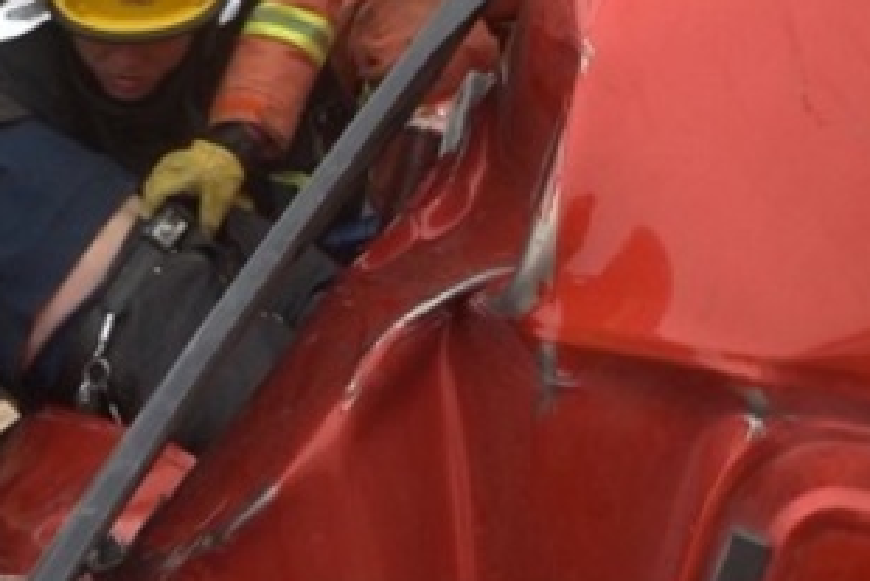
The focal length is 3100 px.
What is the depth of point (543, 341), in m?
2.460
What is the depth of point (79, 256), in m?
3.161
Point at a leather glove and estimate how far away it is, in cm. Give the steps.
Position in the image: (203, 175)
Opposite edges: (147, 211), (256, 138)
Apparent size = sqrt((256 - 147)**2 + (211 - 138)**2) = 131 px
True size ~ 14.2 cm
Distance from the camera = focal length * true size / apparent size = 3100 * 14.2 / 131 = 336.0 cm
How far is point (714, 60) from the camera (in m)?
2.427
